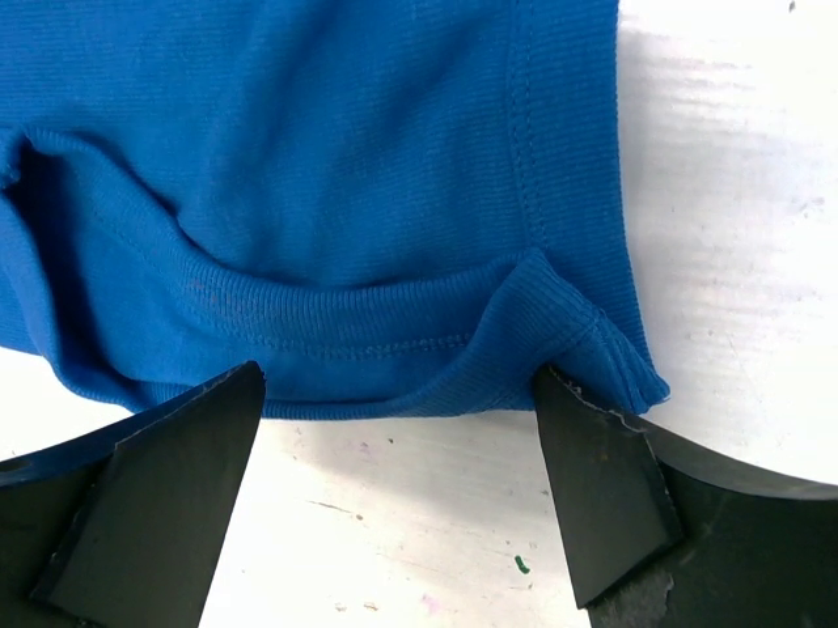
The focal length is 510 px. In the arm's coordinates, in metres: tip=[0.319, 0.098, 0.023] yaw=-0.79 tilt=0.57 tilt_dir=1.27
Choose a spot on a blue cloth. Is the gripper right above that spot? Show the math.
Blue cloth: pixel (356, 196)
Going straight down, the gripper lands at: (401, 373)
Error right in the image ≈ -0.014 m
Error up in the image ≈ 0.051 m
Image right, in the arm's axes = (cos(yaw), sin(yaw)) = (cos(-0.79), sin(-0.79)) = (0.704, -0.710)
Image up, in the arm's axes = (-sin(yaw), cos(yaw)) = (0.710, 0.704)
Move = error right × image right + error up × image up = -0.014 × (0.704, -0.710) + 0.051 × (0.710, 0.704) = (0.026, 0.046) m
Goal = tip + move = (0.319, 0.098) + (0.026, 0.046) = (0.345, 0.144) m
Distance to move = √(0.026² + 0.046²) = 0.053 m
Lined up (within 0.02 m)? 0.053 ≥ 0.02, so no
